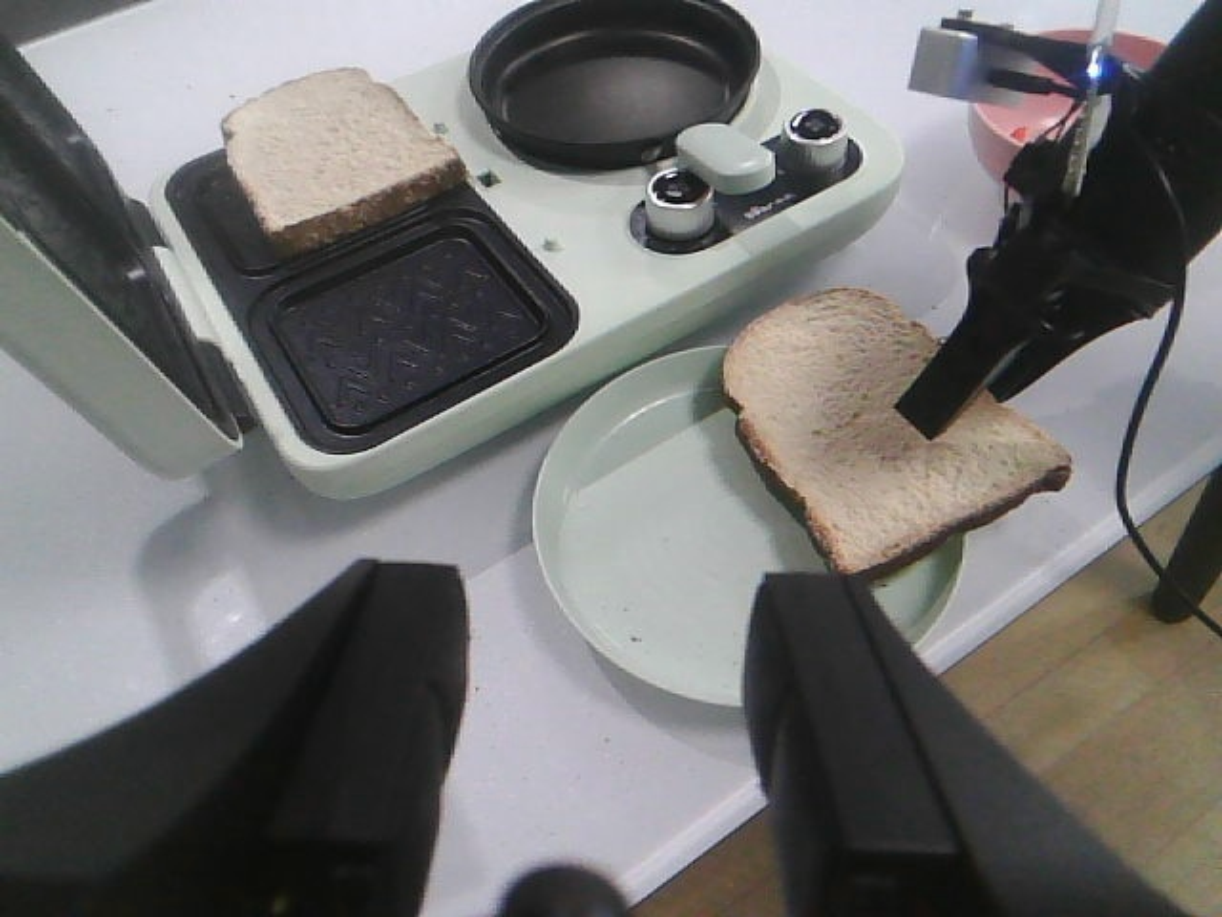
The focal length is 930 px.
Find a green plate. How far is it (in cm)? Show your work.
Location: (659, 524)
Edge pixels: (556, 596), (773, 496)
Span in pixels = sqrt((773 - 556)**2 + (596 - 496)**2) = 239 px
True span ~ 11.0 cm
Distance from the camera = focal length * true span / span in pixels = 930 * 11.0 / 239 = 42.8 cm
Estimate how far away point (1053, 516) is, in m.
0.418
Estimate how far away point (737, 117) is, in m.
0.521
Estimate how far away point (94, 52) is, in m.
0.738
